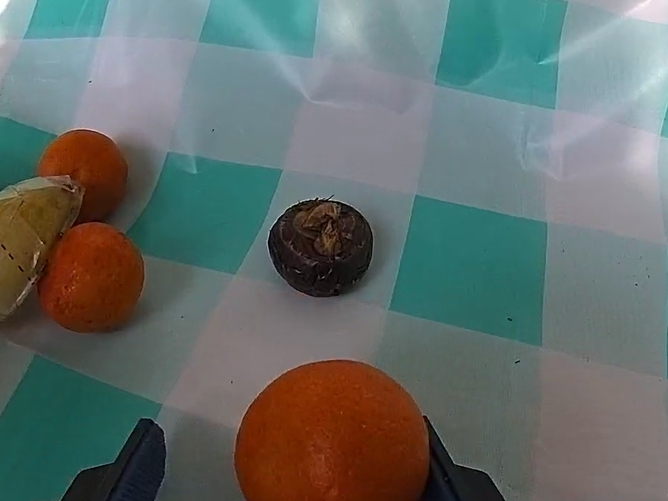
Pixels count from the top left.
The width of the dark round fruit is 3 centimetres.
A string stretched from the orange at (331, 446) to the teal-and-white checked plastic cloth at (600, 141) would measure 18 centimetres.
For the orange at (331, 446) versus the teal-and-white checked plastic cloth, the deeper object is the teal-and-white checked plastic cloth.
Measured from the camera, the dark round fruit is 15 centimetres away.
